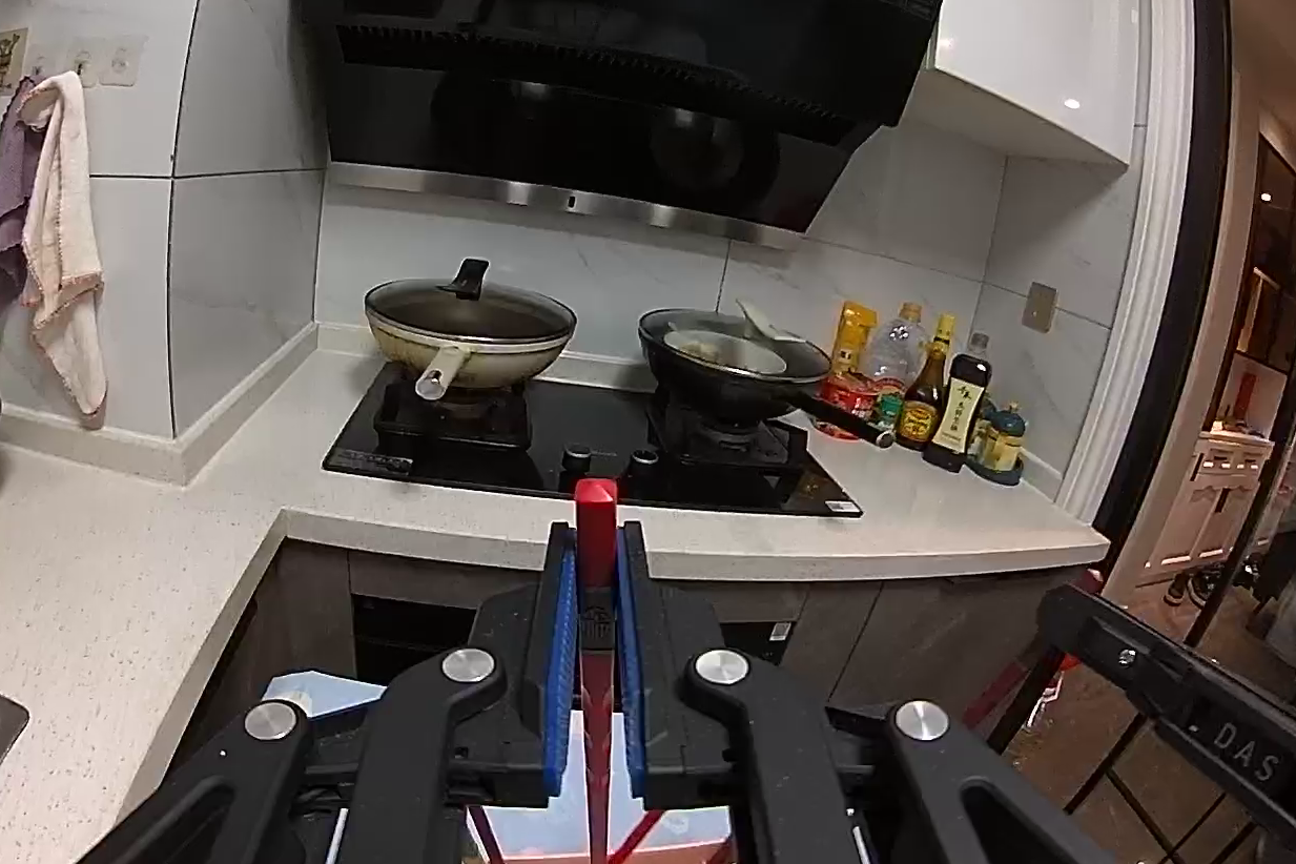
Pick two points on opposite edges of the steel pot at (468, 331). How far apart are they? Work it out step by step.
Real span ≈ 17.2 cm
Edge pixels: (458, 273), (492, 388)
Span in the image = √((492 − 458)² + (388 − 273)²) = 120 px
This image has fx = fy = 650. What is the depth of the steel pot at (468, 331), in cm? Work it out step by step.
Distance = focal length × real span ÷ span in the image = 650 × 17.2 ÷ 120 = 93.2 cm
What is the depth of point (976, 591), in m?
0.85
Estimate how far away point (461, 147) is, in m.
1.03
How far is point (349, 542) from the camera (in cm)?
68.2
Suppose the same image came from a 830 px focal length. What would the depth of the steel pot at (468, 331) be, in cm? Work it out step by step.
Distance = focal length × real span ÷ span in the image = 830 × 17.2 ÷ 120 = 119.0 cm
